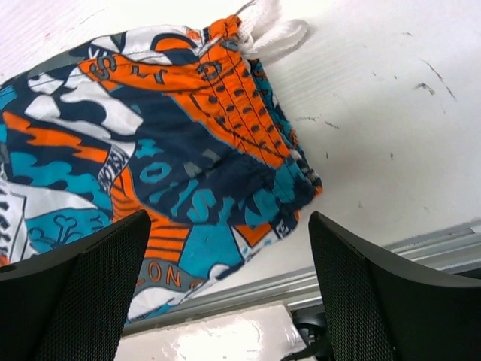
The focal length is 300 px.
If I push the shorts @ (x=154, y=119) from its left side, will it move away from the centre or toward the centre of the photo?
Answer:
toward the centre
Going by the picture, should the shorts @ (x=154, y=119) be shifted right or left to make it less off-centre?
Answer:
right
